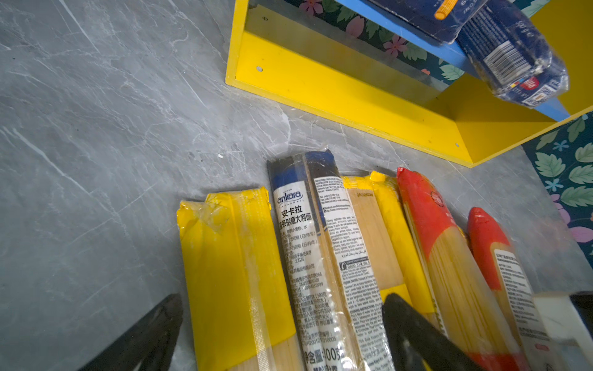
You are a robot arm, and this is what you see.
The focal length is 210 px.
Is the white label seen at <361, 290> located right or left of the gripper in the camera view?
right
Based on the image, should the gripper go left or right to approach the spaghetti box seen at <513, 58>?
right
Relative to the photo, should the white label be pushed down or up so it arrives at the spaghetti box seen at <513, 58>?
up
